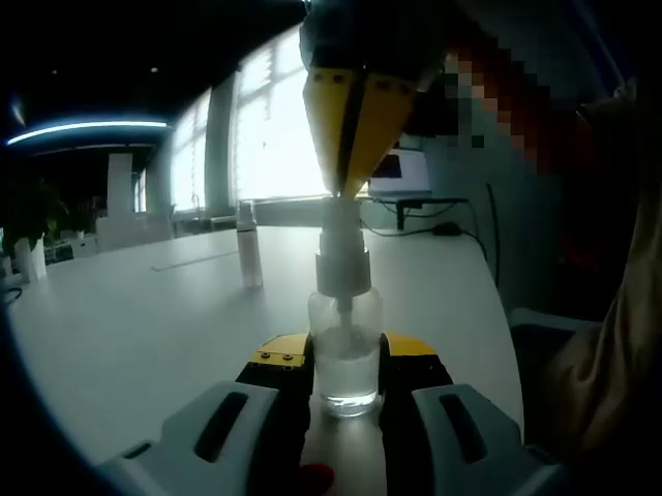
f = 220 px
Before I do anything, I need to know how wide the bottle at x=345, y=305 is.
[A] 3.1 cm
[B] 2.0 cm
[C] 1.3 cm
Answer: [A] 3.1 cm
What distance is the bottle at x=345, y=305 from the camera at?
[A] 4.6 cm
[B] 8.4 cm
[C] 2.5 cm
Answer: [B] 8.4 cm
